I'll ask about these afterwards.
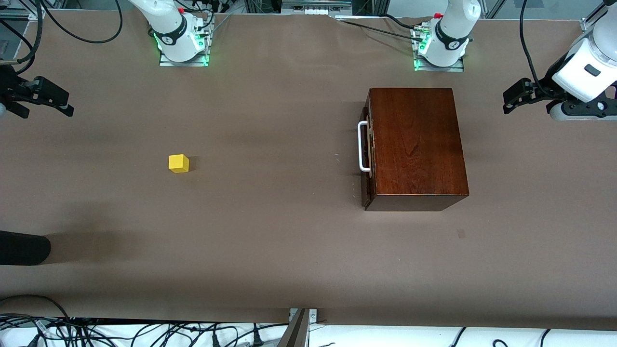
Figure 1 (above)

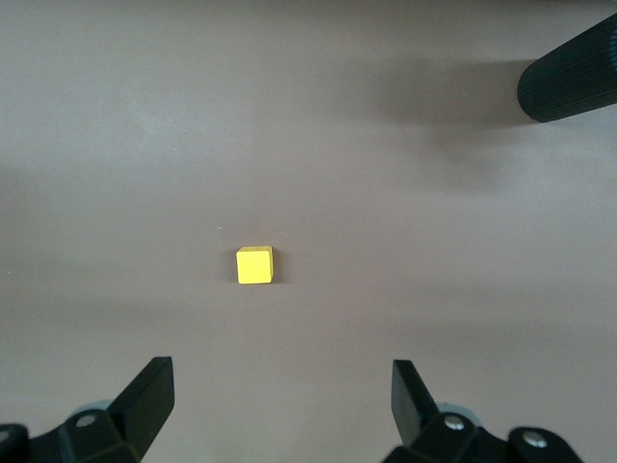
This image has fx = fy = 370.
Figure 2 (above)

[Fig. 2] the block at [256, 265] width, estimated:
0.054 meters
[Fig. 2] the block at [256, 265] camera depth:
0.556 meters
